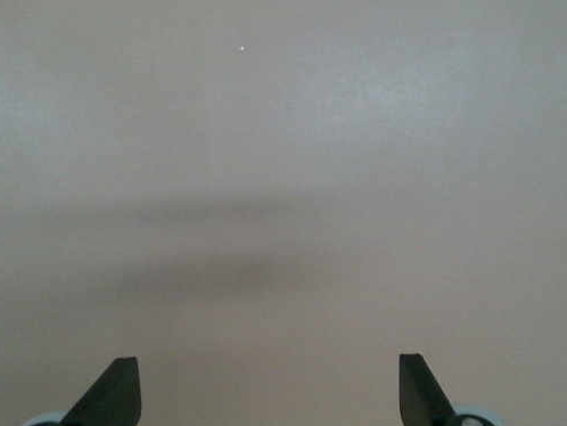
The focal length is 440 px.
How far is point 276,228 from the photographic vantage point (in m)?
0.60

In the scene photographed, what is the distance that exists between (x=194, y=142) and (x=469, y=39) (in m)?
0.38

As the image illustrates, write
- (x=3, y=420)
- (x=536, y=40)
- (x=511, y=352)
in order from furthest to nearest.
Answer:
(x=3, y=420)
(x=511, y=352)
(x=536, y=40)

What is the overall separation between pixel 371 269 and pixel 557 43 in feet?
1.22

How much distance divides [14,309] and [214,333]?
28.8 centimetres

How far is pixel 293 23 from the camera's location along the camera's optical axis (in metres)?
0.55

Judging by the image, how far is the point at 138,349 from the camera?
63.7cm

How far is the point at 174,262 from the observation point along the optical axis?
24.13 inches

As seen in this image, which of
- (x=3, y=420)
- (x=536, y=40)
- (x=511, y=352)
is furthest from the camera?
(x=3, y=420)

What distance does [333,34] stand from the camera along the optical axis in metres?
0.55

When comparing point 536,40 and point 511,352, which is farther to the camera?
point 511,352

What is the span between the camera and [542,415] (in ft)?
2.02

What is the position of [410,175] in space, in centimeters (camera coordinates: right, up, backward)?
(16.7, 4.9, -57.4)

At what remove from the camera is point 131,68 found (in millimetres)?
573

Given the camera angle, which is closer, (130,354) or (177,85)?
(177,85)

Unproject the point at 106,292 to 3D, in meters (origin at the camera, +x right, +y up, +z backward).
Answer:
(-0.247, -0.110, -0.625)

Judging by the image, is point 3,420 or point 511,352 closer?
point 511,352

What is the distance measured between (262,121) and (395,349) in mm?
362

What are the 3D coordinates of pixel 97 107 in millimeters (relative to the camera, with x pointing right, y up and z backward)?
(-245, 139, -584)

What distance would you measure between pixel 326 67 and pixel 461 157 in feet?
0.69

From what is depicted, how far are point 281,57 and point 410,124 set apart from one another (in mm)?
187

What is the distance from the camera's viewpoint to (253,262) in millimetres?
606

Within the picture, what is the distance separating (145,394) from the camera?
0.65 metres
